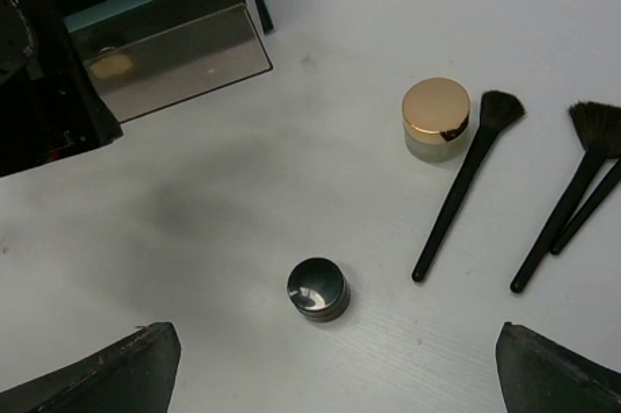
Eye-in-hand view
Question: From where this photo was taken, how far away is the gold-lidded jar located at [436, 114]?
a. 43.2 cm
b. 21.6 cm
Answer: a.

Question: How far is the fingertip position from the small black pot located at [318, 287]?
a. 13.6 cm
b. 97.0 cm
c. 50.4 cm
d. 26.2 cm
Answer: d.

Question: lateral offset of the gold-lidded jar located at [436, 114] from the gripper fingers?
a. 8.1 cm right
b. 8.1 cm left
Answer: a.

